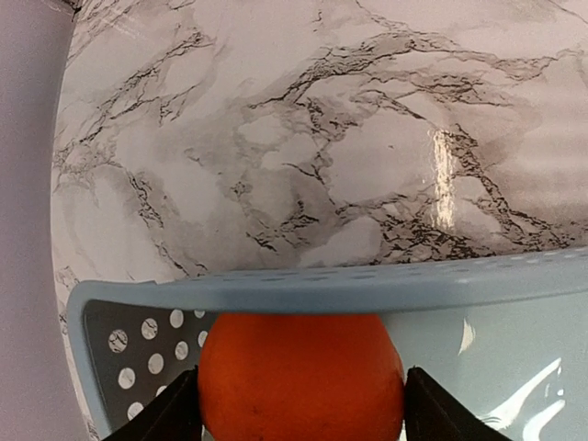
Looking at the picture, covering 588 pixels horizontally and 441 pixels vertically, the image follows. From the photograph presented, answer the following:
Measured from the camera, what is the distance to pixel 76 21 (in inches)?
8.01

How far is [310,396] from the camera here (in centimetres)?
7.0

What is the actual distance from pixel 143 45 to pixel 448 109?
7.74 inches

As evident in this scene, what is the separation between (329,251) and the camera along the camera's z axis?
0.139 m

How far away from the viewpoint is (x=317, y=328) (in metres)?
0.080

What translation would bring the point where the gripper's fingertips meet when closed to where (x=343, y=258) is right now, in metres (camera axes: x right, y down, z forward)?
(0.018, -0.039, 0.044)

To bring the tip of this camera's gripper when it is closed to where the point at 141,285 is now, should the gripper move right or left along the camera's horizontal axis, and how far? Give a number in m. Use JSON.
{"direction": "left", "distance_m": 0.040}

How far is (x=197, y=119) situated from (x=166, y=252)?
77 mm

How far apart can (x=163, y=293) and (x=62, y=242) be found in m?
0.215

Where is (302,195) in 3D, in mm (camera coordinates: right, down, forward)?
(1, -14, 141)

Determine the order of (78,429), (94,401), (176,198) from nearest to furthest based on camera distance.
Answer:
(94,401), (176,198), (78,429)

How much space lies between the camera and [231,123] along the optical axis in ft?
0.497

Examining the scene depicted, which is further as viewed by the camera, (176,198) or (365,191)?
(176,198)

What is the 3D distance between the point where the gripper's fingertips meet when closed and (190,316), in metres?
0.062

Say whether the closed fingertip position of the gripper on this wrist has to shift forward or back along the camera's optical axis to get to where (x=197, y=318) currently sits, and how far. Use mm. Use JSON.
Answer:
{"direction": "forward", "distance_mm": 38}

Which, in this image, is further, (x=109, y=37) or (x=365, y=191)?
(x=109, y=37)

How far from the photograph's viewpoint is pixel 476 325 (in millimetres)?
117

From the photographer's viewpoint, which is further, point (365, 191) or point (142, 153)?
point (142, 153)

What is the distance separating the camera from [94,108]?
0.188 m

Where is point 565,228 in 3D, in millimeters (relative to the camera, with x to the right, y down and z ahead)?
(120, 1, 105)

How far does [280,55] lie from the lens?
14.2cm

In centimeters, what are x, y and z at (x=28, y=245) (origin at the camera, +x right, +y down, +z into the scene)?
(-25.8, 1.8, 21.7)

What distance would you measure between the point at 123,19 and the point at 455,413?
30.0cm

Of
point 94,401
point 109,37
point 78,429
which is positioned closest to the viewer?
point 94,401

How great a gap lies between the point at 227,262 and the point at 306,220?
0.154 feet

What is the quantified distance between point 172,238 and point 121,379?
9.1cm

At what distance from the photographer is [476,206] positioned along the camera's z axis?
0.118 metres
